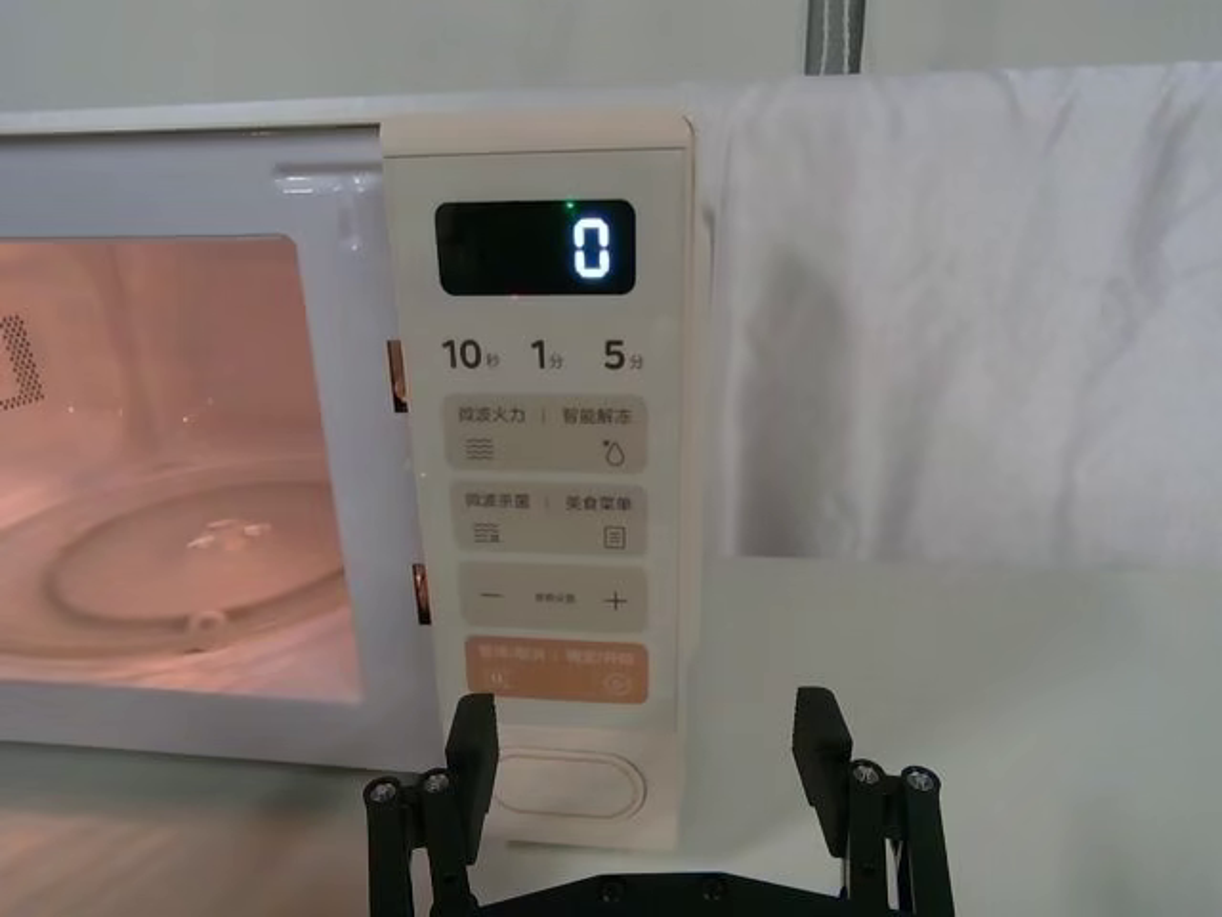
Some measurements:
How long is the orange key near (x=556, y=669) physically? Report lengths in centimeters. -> about 5.9 cm
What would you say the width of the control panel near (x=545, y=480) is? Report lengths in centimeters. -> about 8.1 cm
